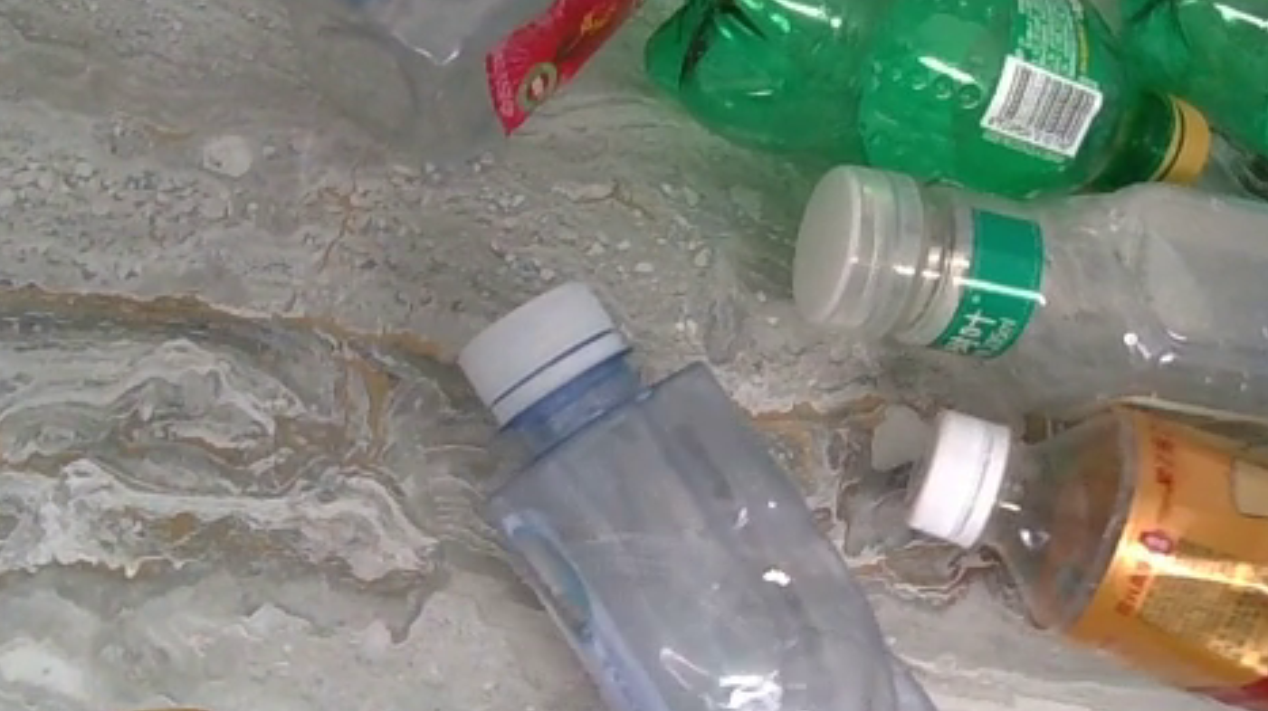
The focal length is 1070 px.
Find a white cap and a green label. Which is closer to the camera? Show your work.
White cap: at (544, 351), depth ≈ 21.4 cm
Green label: at (992, 280), depth ≈ 24.7 cm
Depths: 21.4 < 24.7
Closer to the camera: white cap
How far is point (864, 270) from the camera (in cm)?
24.2
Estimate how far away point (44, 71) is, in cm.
23.4
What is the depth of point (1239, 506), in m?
0.230
